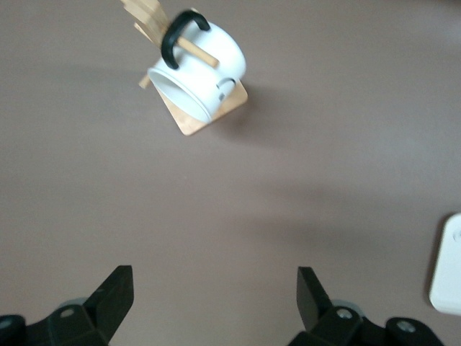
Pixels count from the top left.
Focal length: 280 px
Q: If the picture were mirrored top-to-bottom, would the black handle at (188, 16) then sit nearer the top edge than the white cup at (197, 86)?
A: No.
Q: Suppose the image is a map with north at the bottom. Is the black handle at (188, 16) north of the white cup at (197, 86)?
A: No.
